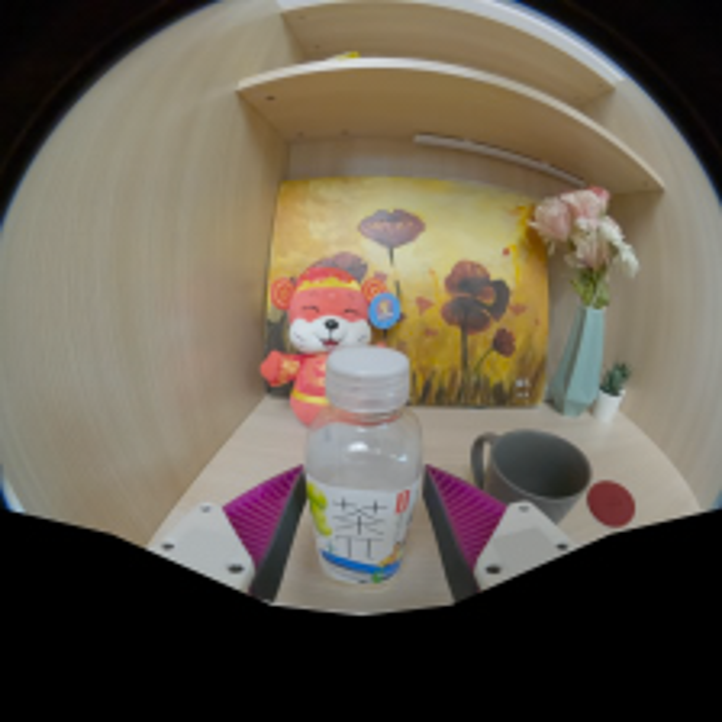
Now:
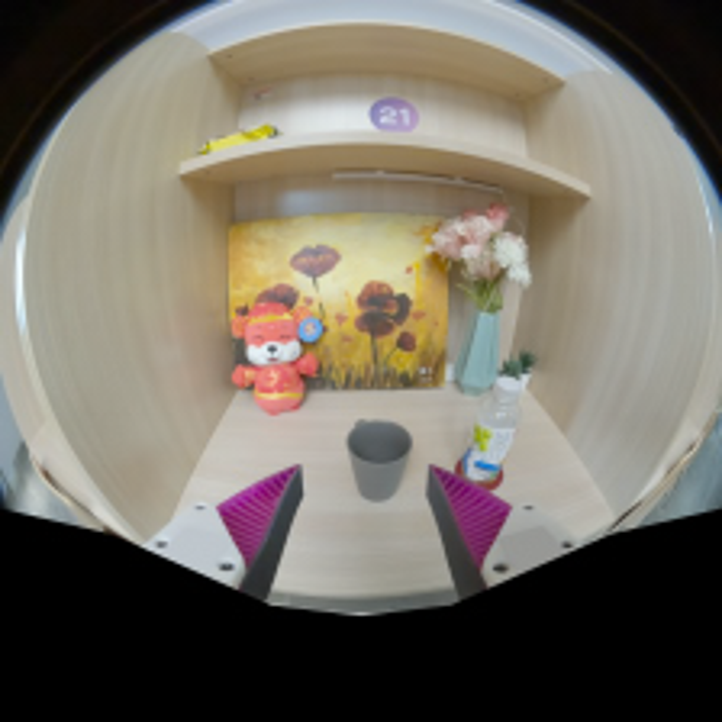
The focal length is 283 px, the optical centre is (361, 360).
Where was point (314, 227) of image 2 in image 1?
[391, 189]
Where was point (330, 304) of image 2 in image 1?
[410, 284]
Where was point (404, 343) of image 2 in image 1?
[501, 344]
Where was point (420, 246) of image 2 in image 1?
[517, 226]
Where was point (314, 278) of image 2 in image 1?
[390, 249]
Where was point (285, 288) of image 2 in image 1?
[349, 257]
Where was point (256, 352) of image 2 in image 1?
[305, 329]
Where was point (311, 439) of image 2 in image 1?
hidden
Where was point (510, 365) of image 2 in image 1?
[612, 377]
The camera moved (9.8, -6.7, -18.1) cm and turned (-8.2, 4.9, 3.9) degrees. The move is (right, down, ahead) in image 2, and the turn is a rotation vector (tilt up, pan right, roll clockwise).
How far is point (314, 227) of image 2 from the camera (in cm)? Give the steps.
Match in image 1: (391, 189)
Lens distortion: too large to triangulate
Depth ≈ 56.0 cm
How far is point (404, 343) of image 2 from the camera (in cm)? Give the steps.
Match in image 1: (501, 344)
Lens distortion: too large to triangulate
Depth ≈ 62.5 cm
